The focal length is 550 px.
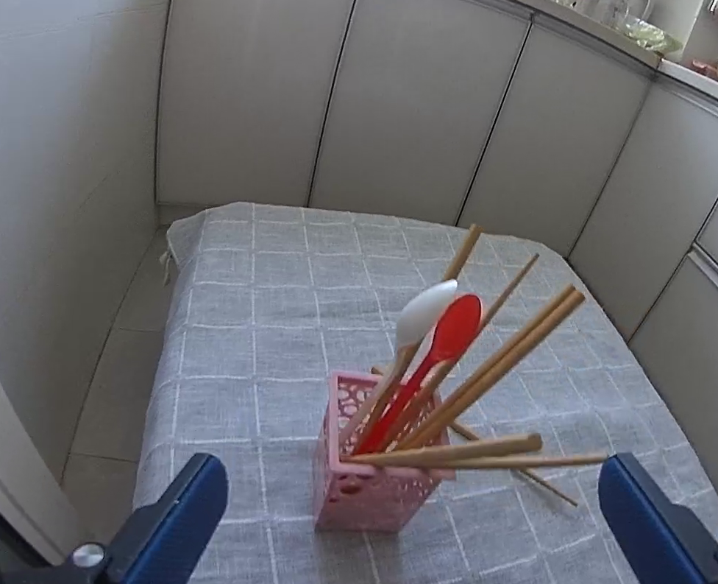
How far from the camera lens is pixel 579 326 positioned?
57.4 centimetres

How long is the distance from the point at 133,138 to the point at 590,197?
1137 mm

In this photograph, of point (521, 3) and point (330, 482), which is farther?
point (521, 3)

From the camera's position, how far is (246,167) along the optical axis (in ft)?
3.292

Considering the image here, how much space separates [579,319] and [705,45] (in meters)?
1.266

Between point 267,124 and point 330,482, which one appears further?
point 267,124

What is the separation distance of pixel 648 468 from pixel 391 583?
31.4 centimetres

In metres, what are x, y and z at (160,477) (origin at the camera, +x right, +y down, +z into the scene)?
(-0.151, 0.133, 0.294)

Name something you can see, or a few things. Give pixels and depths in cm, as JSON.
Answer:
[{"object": "pink lattice holder", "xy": [375, 487], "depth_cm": 25.7}, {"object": "cloth-covered table", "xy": [256, 339], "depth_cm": 43.5}, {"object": "white spoon", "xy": [421, 321], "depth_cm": 26.1}, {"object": "red spoon", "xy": [432, 361], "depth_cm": 27.0}]

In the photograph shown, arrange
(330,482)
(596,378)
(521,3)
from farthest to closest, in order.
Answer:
(521,3) → (596,378) → (330,482)

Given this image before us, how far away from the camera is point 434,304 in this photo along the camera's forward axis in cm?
25.9

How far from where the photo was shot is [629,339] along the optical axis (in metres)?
0.974

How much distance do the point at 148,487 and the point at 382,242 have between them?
1.443 feet

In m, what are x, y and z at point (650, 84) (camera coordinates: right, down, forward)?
(0.736, -0.566, 0.914)

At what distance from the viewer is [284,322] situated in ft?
1.521

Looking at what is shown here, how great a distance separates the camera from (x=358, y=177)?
105.3 centimetres

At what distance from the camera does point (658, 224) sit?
0.901m

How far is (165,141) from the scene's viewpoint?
3.074 ft
